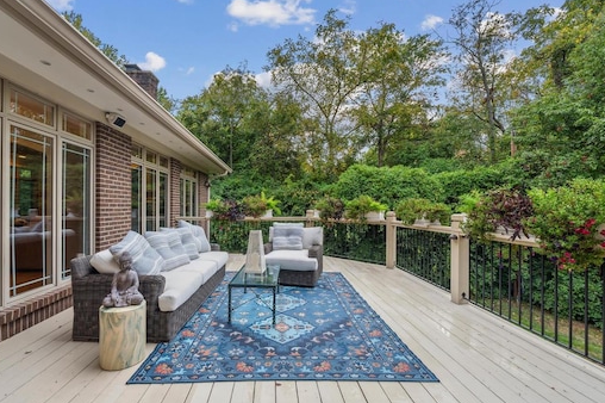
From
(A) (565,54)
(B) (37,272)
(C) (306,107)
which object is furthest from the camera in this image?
(C) (306,107)

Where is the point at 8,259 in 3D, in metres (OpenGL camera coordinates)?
(-2.82, -0.55, -2.91)

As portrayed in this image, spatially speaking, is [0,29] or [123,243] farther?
[123,243]

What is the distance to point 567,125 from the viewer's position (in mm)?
8022

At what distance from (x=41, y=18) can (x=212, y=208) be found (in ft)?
18.9

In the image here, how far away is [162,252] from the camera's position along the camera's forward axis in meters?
3.84

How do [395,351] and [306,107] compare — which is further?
[306,107]

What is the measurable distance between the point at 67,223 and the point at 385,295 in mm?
4334

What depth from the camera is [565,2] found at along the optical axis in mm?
10607

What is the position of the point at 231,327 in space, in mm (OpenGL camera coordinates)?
(-728, -1273, -3232)

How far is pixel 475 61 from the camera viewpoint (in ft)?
39.4

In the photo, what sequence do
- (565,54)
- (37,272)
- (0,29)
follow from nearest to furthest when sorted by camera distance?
1. (0,29)
2. (37,272)
3. (565,54)

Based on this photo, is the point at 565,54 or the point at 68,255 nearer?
the point at 68,255

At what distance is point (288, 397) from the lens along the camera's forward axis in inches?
81.3

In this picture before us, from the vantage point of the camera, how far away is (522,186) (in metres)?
8.20

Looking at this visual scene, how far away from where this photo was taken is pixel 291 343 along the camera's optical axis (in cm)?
288

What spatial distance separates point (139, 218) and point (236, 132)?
8.84 metres

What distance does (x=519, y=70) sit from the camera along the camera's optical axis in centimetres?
1145

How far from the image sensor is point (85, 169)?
4268 mm

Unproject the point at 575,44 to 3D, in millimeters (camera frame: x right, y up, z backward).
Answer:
(7172, 4133, -9170)

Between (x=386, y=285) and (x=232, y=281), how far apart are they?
2.70m

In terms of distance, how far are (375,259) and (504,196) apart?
4.25 meters

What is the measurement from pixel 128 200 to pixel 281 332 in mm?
3719
